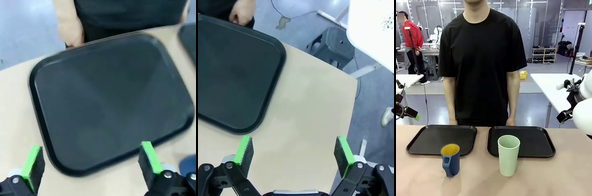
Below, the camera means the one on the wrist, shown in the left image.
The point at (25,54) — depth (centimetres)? Roughly 135.8 cm
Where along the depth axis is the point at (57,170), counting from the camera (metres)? Roughly 0.300 m
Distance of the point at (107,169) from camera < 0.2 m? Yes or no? No
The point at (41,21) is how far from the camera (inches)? Roughly 58.3 in
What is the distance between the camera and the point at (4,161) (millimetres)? Roughly 304 mm
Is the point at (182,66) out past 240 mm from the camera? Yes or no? Yes
